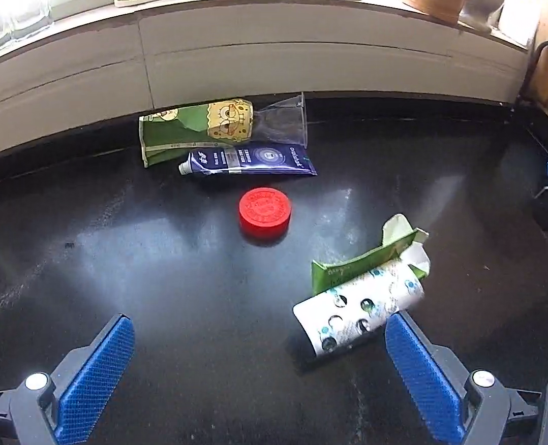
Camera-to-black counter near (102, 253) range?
about 266 millimetres
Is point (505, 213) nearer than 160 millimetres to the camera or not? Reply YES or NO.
NO
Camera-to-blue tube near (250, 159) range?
about 334 millimetres
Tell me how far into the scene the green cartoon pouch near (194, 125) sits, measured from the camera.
about 316 millimetres
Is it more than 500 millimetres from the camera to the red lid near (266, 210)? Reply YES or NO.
NO
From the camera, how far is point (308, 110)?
about 397 millimetres
